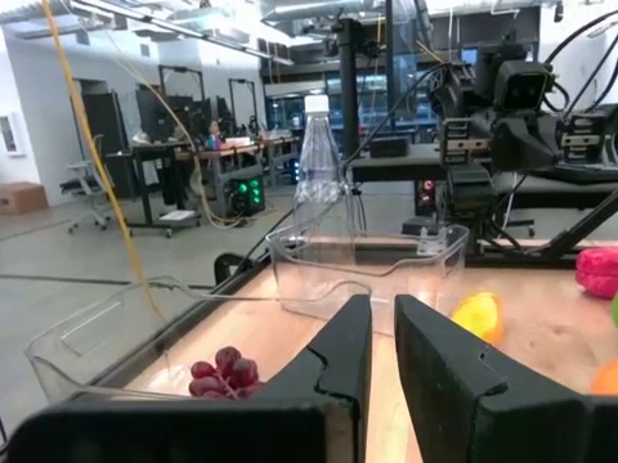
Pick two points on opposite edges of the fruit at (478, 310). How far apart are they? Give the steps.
True size: about 5.1 cm
Edges: (461, 300), (503, 325)
Size in pixels = sqrt((503 - 461)^2 + (325 - 300)^2) = 49 px
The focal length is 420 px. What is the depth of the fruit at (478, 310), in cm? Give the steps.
Distance from the camera = focal length * true size / size in pixels = 420 * 5.1 / 49 = 43.7 cm
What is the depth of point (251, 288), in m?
0.671
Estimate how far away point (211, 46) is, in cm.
529.3
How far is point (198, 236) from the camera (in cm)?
408.9
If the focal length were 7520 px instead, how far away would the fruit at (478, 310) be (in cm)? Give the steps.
Distance from the camera = focal length * true size / size in pixels = 7520 * 5.1 / 49 = 782.7 cm
